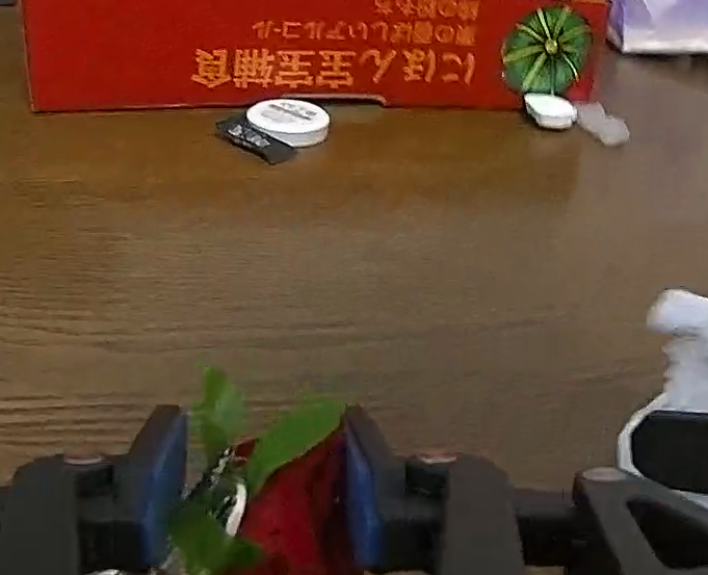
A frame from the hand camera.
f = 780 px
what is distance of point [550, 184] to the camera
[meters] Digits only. 0.36
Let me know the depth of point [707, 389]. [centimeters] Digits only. 18
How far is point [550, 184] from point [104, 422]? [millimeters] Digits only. 243
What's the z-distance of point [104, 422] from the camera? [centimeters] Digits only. 20
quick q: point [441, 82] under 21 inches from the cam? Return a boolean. True
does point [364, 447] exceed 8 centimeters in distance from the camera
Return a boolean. True
